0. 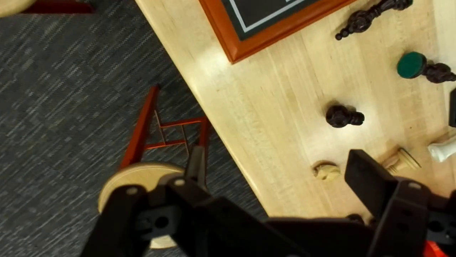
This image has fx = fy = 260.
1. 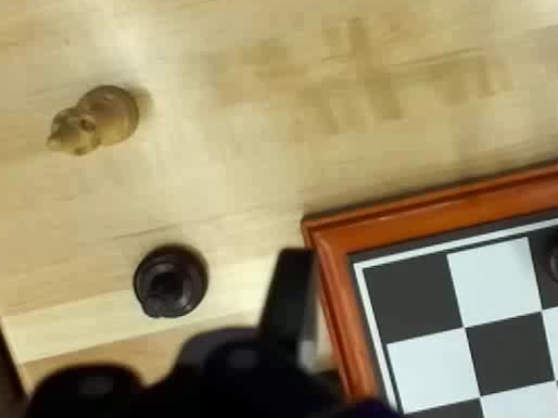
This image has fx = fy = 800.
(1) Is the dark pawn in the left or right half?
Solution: left
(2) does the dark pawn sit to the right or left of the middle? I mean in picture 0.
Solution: right
